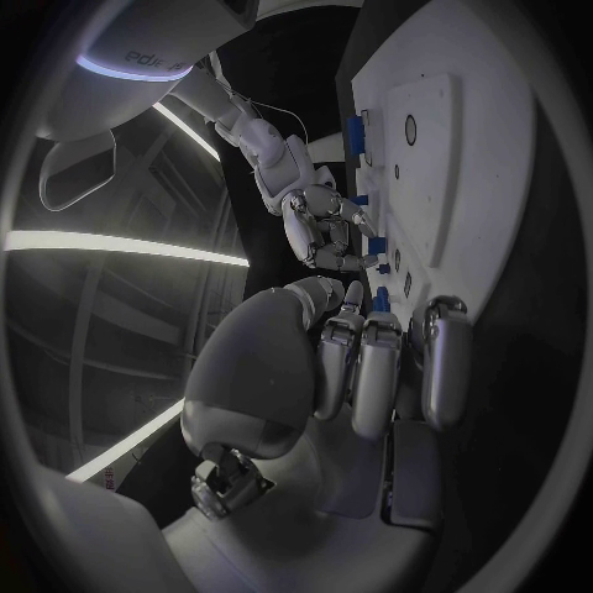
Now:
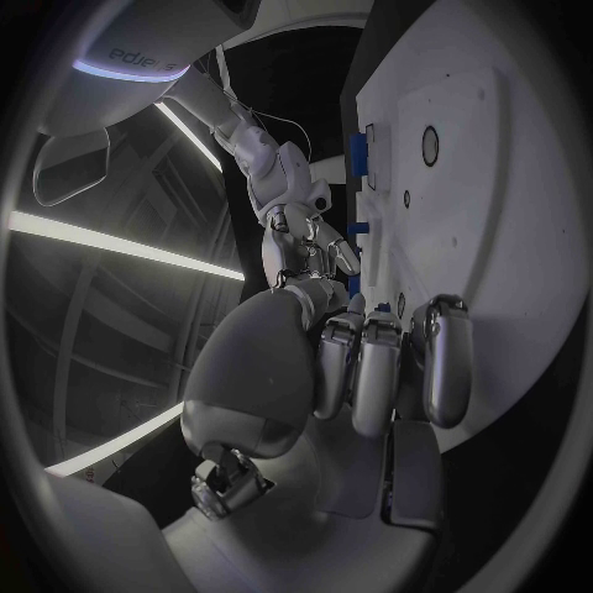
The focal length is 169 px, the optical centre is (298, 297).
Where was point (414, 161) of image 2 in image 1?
[400, 141]
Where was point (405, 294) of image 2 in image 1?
[400, 249]
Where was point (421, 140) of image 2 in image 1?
[405, 125]
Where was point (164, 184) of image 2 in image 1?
[162, 180]
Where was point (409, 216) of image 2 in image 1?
[399, 186]
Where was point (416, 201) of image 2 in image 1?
[403, 173]
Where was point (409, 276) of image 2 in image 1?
[402, 234]
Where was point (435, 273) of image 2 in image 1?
[419, 226]
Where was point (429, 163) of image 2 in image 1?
[410, 143]
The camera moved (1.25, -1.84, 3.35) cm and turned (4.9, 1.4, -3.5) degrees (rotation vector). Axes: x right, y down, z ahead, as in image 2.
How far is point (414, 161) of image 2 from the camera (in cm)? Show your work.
Same point in image 1: (400, 141)
Lens distortion: too large to triangulate
Estimated depth ≈ 9.5 cm
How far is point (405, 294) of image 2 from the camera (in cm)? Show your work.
Same point in image 1: (400, 249)
Lens distortion: too large to triangulate
Estimated depth ≈ 13.4 cm
